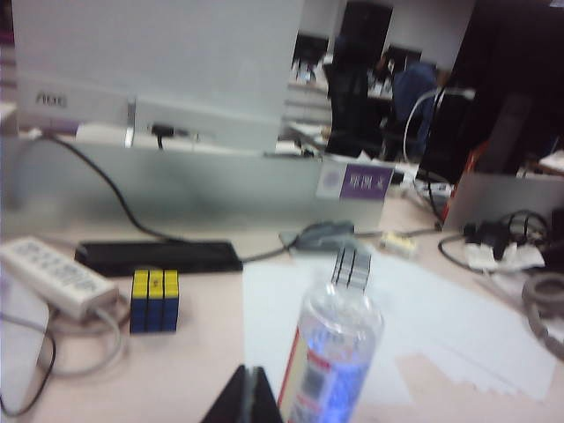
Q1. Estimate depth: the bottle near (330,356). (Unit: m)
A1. 0.289 m.

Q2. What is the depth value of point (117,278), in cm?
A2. Approximately 61.9 cm.

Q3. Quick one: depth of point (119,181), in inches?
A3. It's about 27.9 in away.

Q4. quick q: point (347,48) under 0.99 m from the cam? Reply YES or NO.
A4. NO

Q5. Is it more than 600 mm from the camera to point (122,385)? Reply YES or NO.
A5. NO

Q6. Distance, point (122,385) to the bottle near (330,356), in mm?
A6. About 280 mm, straight-line.

